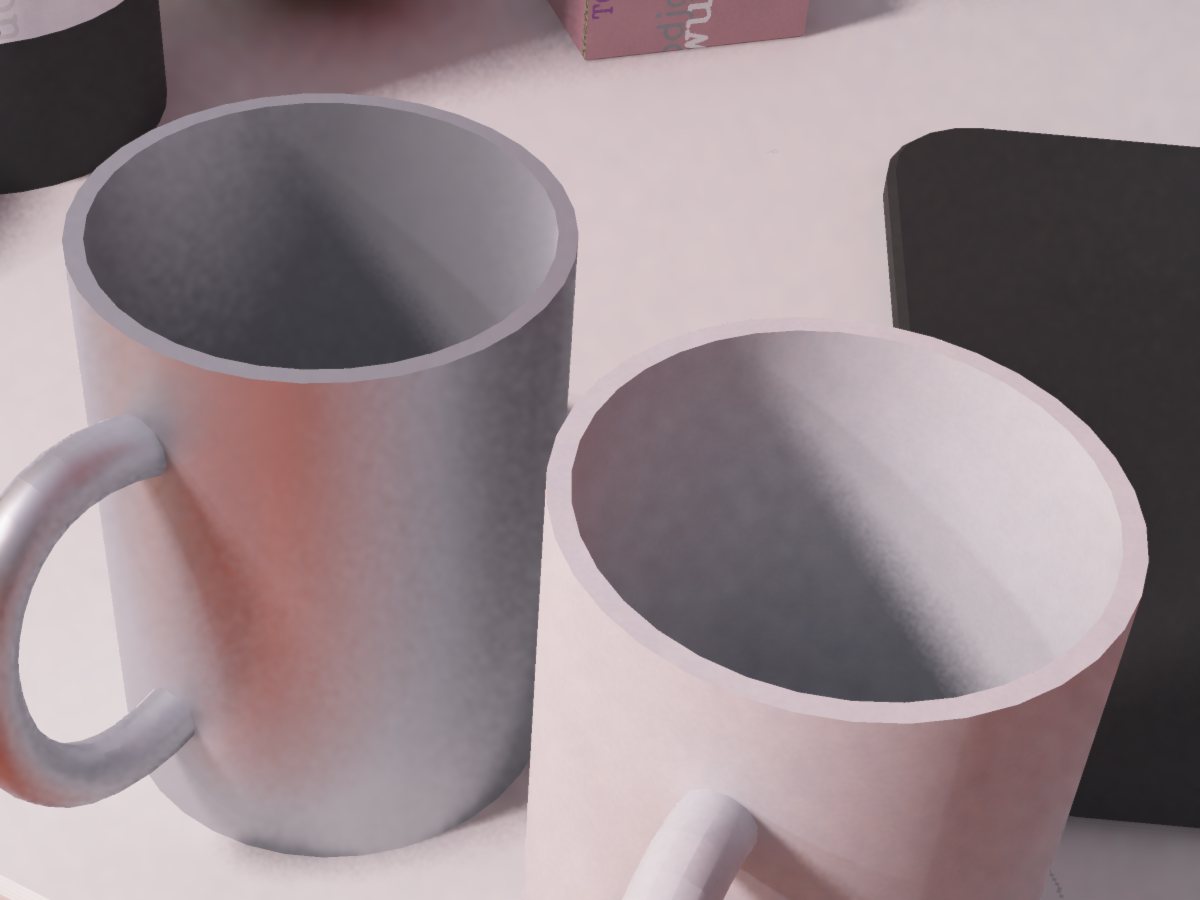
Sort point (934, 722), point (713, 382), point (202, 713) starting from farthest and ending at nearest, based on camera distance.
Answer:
1. point (202, 713)
2. point (713, 382)
3. point (934, 722)

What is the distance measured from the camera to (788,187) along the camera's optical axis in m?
0.498

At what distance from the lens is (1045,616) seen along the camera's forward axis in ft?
0.873

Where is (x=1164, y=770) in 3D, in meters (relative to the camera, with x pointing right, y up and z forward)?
(0.098, -0.056, 0.345)

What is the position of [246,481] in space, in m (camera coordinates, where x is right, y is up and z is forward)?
(-0.050, -0.004, 0.278)

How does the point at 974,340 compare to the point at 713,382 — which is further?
the point at 974,340

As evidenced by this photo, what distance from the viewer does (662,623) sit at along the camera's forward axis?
0.294m

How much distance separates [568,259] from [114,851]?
128 mm

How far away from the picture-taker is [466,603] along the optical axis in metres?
0.305

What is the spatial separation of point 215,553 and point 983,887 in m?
0.120

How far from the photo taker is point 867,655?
30.0 cm

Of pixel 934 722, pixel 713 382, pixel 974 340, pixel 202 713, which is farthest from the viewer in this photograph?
pixel 974 340

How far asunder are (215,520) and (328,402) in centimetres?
3.0

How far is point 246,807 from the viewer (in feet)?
1.070

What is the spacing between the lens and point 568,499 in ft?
0.774

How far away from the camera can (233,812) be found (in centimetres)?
32.9

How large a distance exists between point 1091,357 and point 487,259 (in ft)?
0.541

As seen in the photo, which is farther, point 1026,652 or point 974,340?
point 974,340

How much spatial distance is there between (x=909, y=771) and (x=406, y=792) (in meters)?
0.128

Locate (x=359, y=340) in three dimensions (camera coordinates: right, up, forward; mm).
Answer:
(-43, 20, 352)

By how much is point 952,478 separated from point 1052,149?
25.1cm

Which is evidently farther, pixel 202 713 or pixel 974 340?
pixel 974 340

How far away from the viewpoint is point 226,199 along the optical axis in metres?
0.326
